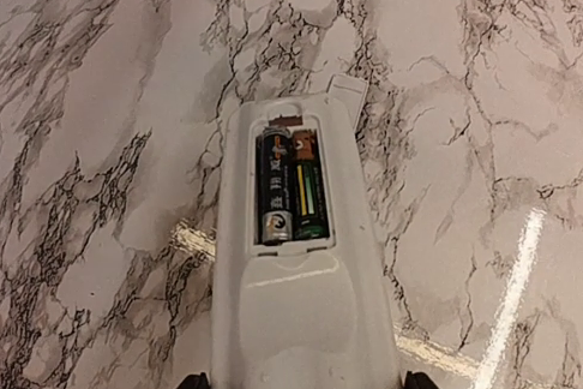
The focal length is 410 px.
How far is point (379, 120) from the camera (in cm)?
25.1
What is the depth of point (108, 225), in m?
0.233
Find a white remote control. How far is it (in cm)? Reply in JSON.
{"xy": [301, 345], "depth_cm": 9.0}
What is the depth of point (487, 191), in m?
0.231
